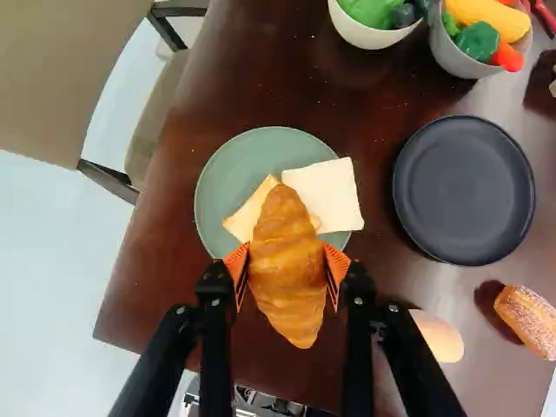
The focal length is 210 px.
[INFO] sensor-to-green plate at pixel x=230, y=166 distance: 0.344 metres.
[INFO] sensor-to-point at x=250, y=175 distance: 0.349 metres.
[INFO] sensor-to-point at x=223, y=74 distance: 0.364 metres.
[INFO] sensor-to-point at x=228, y=29 distance: 0.368 metres.
[INFO] sensor-to-point at x=389, y=104 distance: 0.366 metres.
